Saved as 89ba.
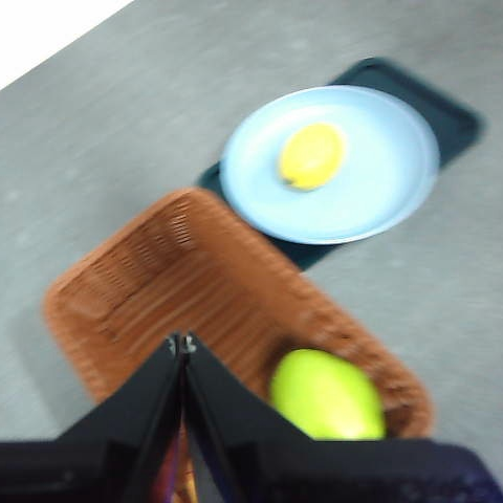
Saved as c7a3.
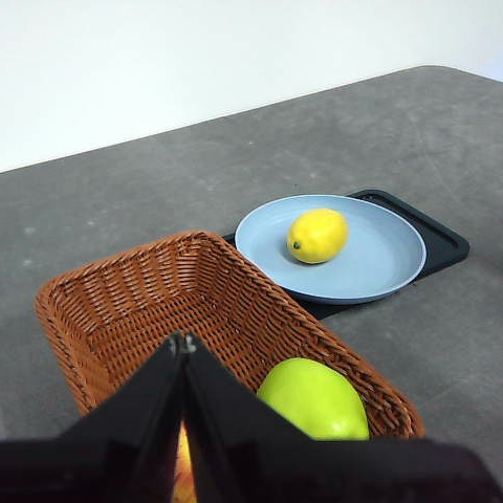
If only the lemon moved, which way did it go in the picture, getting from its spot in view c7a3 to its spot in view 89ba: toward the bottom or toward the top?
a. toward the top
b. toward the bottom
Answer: a
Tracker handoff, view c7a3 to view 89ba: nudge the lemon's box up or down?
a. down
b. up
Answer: b
